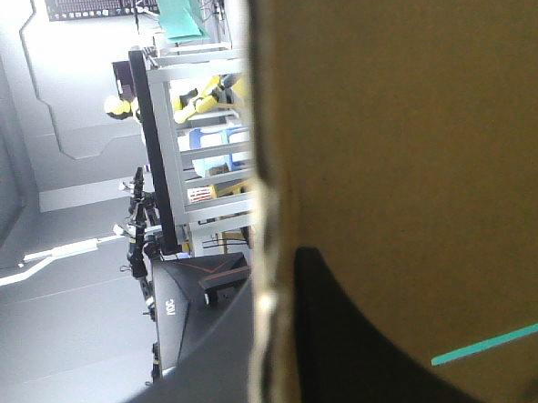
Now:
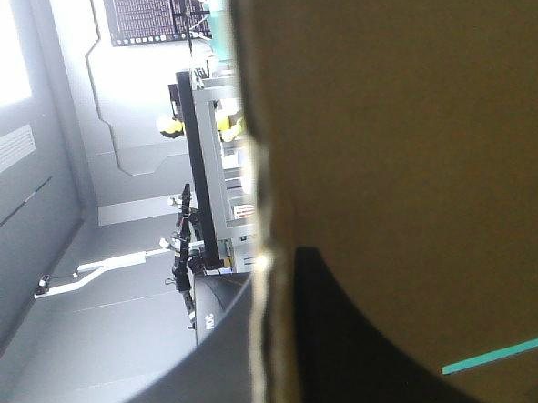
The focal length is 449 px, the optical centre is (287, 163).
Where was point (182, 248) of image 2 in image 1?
[137, 234]
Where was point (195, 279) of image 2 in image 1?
[152, 265]
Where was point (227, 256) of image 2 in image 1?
[185, 241]
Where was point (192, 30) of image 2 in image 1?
[138, 5]
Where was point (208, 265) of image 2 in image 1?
[166, 250]
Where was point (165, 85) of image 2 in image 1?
[109, 63]
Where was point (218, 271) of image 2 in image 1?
[176, 256]
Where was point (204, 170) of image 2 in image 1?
[160, 154]
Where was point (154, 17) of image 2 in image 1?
out of view
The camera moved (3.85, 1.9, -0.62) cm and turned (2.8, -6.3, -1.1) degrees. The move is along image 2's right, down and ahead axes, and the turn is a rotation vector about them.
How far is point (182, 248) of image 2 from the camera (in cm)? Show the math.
In image 1: (137, 234)
Lens distortion: small
Without the rotation = (137, 234) rotated by (-2.8, 6.3, 1.1) degrees = (188, 252)
Shift in x = 188 − 182 = 6 px, too small to triangulate
Depth ≈ 239.5 cm
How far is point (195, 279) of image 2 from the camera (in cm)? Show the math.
In image 1: (152, 265)
Lens distortion: small
Without the rotation = (152, 265) rotated by (-2.8, 6.3, 1.1) degrees = (201, 283)
Shift in x = 201 − 195 = 6 px, too small to triangulate
Depth ≈ 225.0 cm
